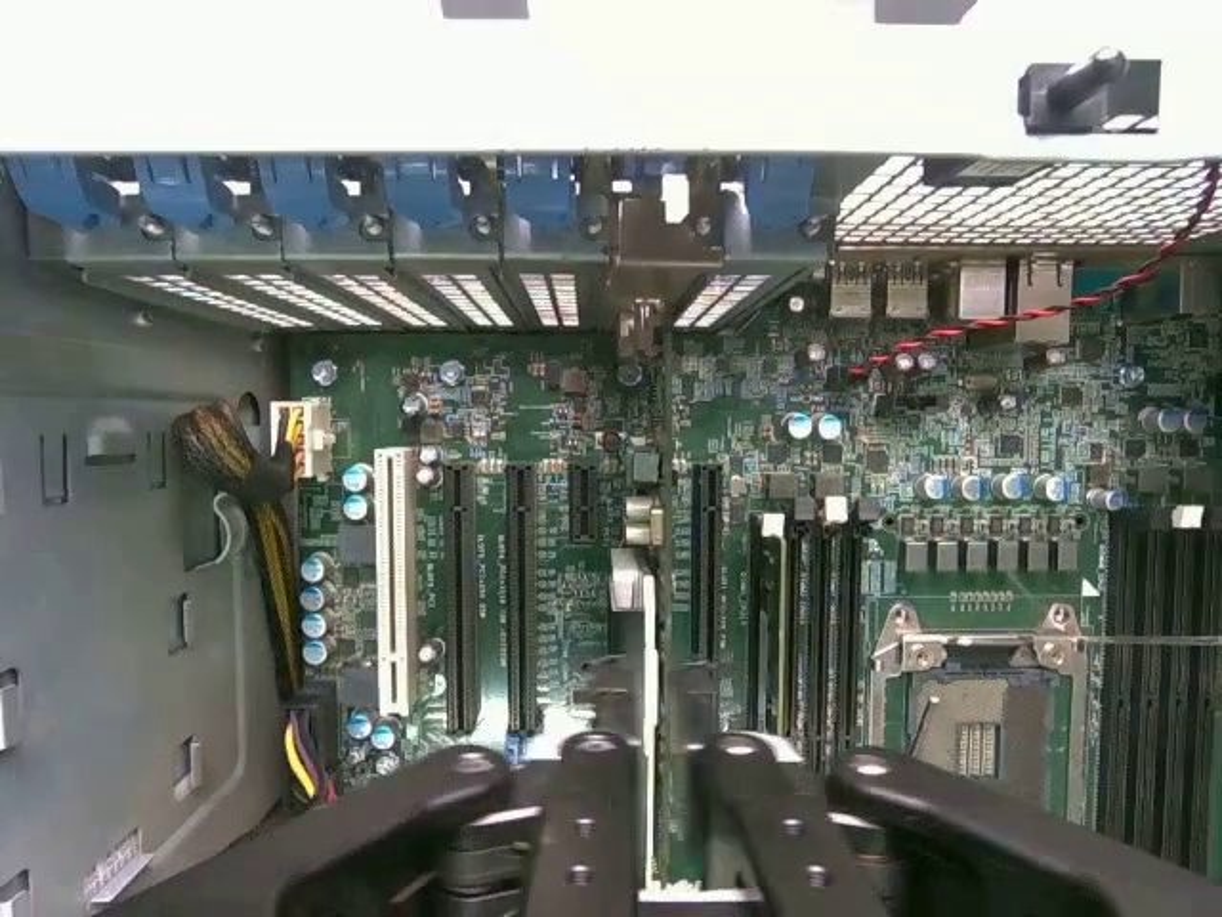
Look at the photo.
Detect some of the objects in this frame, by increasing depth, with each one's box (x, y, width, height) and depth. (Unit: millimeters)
- black yellow cable bundle: [172, 401, 132, 300]; 179 mm
- black yellow cable bundle: [283, 711, 53, 93]; 213 mm
- green motherboard: [290, 300, 932, 583]; 248 mm

